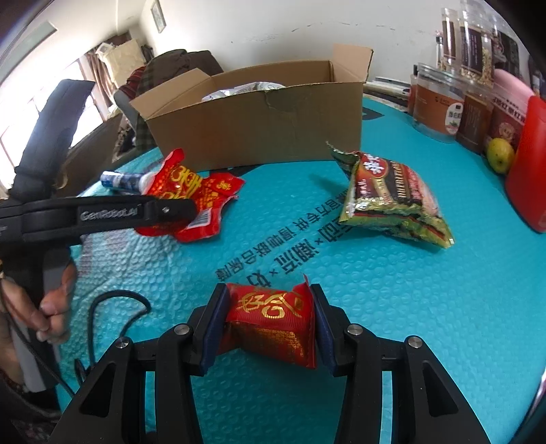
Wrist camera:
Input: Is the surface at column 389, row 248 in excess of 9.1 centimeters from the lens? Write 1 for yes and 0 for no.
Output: 1
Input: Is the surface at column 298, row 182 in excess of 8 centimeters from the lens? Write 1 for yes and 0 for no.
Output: 1
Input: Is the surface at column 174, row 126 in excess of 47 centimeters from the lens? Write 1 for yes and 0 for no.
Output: 0
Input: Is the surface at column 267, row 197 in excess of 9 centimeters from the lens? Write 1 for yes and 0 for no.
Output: 1
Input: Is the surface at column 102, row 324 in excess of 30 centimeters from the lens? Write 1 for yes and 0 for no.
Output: 0
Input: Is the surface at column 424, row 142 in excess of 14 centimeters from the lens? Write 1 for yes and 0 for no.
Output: 1
